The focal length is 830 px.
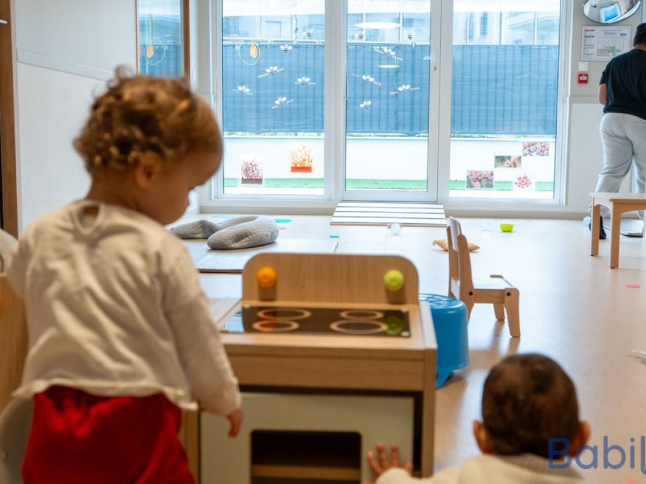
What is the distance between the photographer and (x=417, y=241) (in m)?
5.67

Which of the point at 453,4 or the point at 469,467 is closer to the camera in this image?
the point at 469,467

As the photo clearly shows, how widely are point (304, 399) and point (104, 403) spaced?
386mm

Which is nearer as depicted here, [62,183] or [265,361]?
[265,361]

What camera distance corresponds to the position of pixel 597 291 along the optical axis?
13.0ft

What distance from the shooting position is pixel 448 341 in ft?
8.20

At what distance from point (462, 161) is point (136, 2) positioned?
10.6 feet

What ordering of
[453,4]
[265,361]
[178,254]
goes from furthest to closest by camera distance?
[453,4]
[265,361]
[178,254]

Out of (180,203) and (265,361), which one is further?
(265,361)

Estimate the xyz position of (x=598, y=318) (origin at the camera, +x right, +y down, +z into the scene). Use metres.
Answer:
(1.13, 0.31, 3.39)

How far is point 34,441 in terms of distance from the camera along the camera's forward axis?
1.17m

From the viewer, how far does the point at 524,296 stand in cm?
382

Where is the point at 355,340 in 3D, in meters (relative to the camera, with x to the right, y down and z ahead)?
(0.05, 0.17, 1.40)

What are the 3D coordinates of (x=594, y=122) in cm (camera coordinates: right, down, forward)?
(236, -104, 722)

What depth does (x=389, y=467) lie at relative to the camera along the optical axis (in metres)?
1.39

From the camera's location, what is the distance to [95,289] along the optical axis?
111cm

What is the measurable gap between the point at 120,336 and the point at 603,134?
18.2ft

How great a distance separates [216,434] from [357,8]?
6.43m

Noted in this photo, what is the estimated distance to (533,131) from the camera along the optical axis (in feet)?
24.3

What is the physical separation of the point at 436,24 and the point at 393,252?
9.87 ft

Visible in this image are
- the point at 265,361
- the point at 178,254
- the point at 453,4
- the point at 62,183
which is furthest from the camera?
the point at 453,4

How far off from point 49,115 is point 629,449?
139 inches

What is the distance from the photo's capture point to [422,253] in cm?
510
